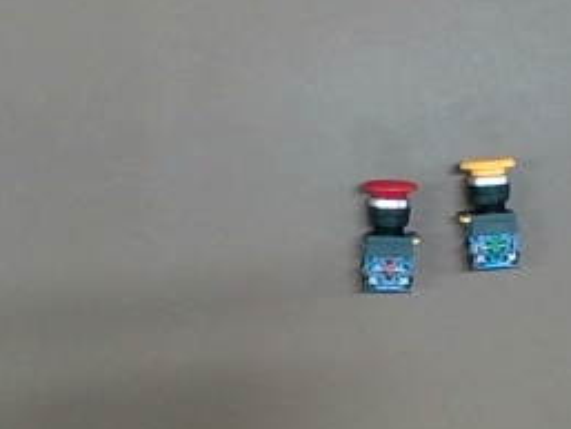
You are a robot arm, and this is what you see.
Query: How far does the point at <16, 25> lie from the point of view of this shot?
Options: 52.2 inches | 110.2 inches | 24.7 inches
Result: 24.7 inches
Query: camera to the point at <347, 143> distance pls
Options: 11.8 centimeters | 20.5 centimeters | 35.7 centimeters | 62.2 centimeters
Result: 62.2 centimeters
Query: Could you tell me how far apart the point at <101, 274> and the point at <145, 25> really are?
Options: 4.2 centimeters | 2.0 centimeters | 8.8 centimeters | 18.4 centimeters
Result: 18.4 centimeters
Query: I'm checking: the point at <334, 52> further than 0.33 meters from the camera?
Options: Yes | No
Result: Yes
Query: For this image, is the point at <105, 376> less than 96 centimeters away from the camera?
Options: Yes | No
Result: Yes
